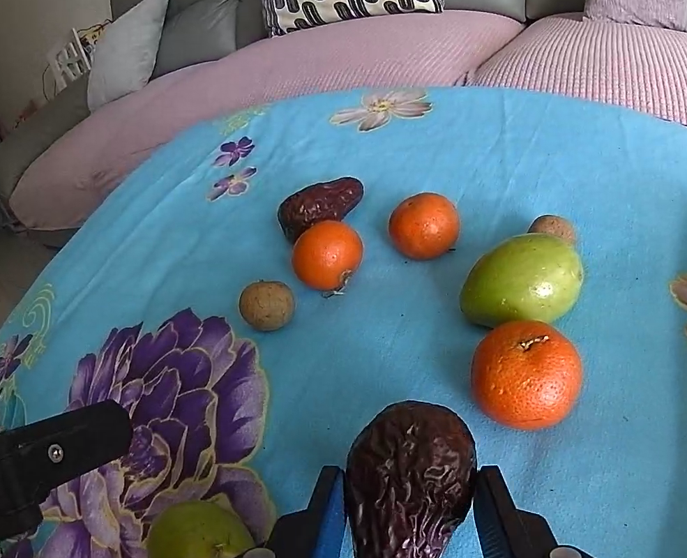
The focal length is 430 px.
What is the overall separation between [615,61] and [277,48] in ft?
1.934

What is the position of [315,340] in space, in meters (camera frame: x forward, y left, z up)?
(0.194, 0.013, -0.028)

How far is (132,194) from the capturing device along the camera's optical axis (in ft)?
1.308

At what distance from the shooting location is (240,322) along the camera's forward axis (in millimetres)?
219

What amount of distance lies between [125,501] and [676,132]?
1.390 ft

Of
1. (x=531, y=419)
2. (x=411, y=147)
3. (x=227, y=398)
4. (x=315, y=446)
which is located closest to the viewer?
(x=531, y=419)

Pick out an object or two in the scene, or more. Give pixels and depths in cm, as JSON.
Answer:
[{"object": "blue flowered cloth", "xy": [618, 183], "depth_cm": 21.5}, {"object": "wrinkled dark date", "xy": [409, 489], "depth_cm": 9.4}, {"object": "green fruit", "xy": [524, 280], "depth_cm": 15.3}]

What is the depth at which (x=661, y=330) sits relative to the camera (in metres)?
0.144

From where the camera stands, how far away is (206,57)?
1158 millimetres

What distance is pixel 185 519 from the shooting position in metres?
0.119

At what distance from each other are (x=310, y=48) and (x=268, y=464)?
2.251 ft

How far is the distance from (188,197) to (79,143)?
3.038 feet

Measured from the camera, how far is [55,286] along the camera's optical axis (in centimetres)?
32.5

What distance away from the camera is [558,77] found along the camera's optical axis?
37.3 centimetres

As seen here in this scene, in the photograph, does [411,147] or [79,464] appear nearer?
[79,464]

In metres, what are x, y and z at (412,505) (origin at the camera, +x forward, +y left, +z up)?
(0.093, -0.016, -0.055)

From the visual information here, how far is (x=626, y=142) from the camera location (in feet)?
0.794

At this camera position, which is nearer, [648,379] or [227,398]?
[648,379]
